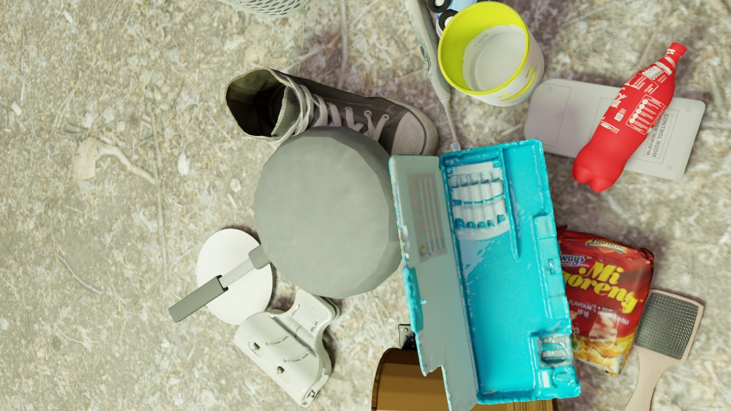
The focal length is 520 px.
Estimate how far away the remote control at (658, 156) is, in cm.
51.0
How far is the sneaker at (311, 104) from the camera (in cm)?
59.2
